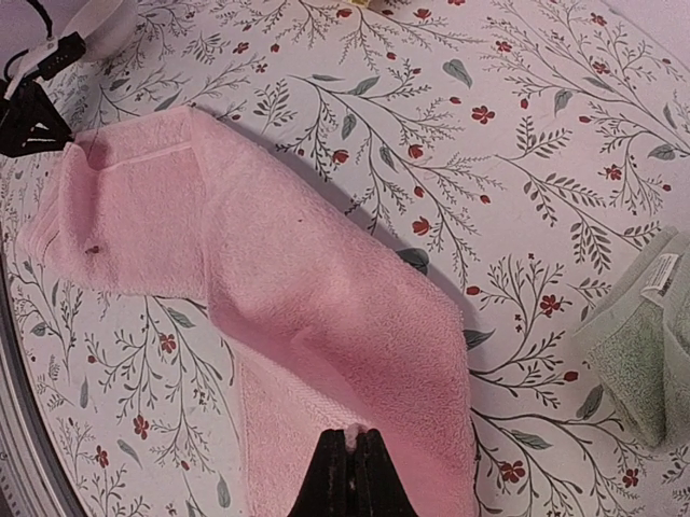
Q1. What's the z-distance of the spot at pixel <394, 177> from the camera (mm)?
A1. 244 mm, roughly.

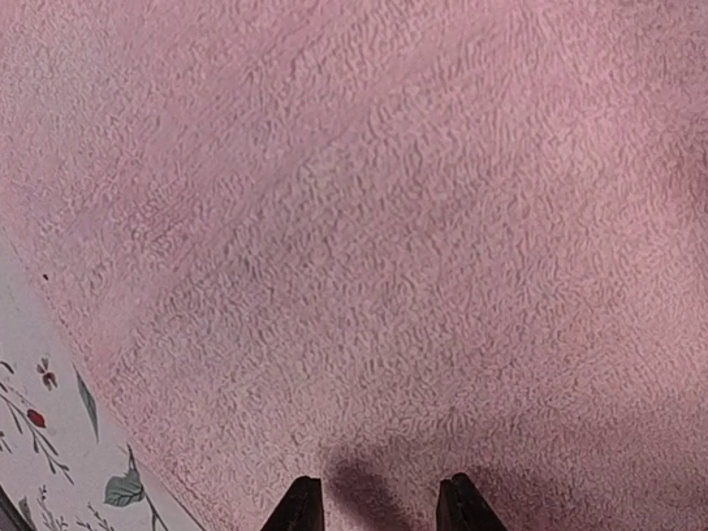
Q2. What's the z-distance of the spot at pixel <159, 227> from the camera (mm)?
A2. 100 mm, roughly.

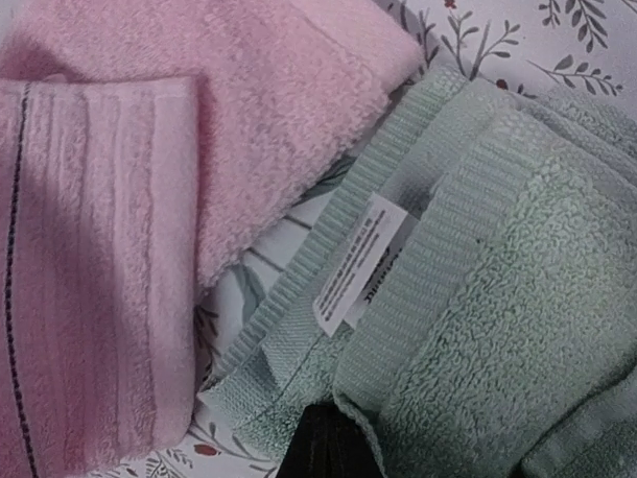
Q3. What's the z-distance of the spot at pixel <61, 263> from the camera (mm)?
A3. 94 mm, roughly.

